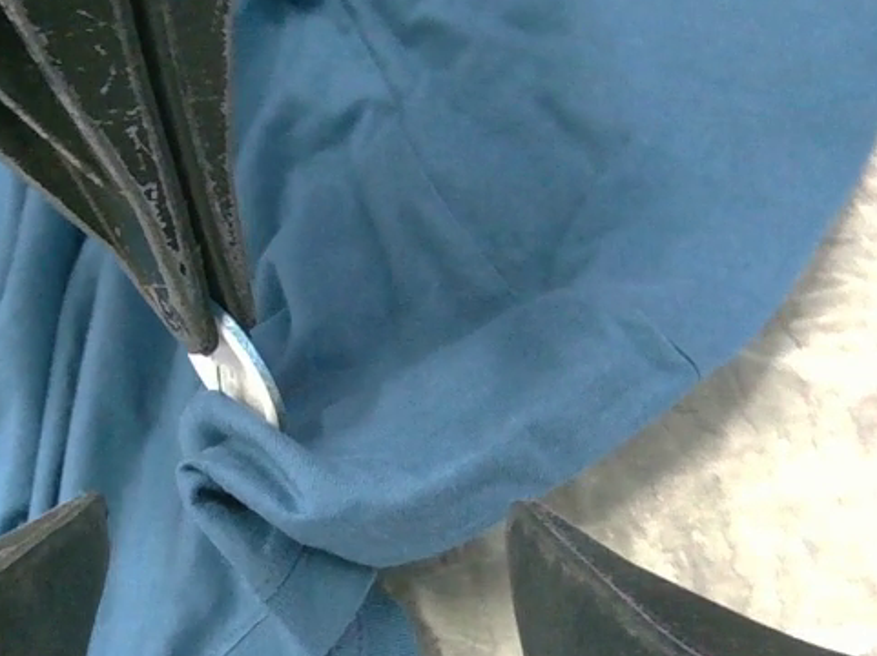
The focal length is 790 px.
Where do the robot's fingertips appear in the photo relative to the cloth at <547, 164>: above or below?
below
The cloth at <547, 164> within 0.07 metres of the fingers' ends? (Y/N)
N
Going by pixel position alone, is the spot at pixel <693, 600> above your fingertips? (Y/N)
N
